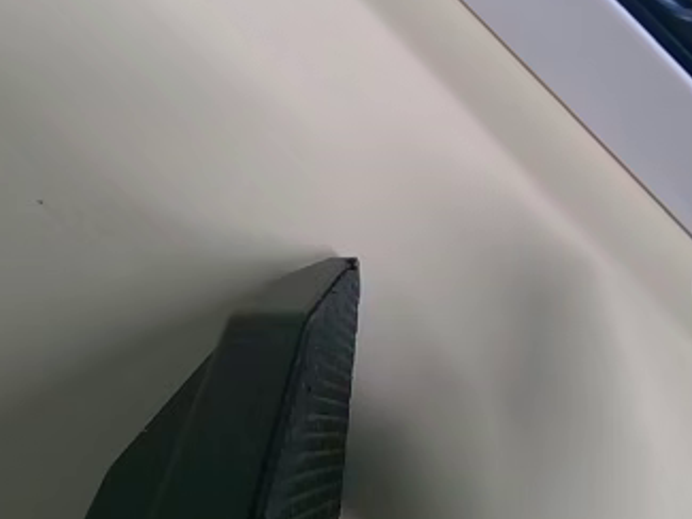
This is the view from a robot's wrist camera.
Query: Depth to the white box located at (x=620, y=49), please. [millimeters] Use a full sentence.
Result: The white box located at (x=620, y=49) is at a depth of 116 mm.
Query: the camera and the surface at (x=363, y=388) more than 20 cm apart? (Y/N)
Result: N
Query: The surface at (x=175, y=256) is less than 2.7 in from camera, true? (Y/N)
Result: N
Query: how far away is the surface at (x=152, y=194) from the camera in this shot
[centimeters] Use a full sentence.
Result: In this image, the depth of the surface at (x=152, y=194) is roughly 10.1 cm.
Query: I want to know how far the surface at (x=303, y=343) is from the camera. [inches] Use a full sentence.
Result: Seen from the camera, the surface at (x=303, y=343) lies at a depth of 3.0 in.
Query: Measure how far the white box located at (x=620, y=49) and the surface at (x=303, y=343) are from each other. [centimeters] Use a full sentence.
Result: Measured point to point, the white box located at (x=620, y=49) and the surface at (x=303, y=343) are 7.0 cm apart.
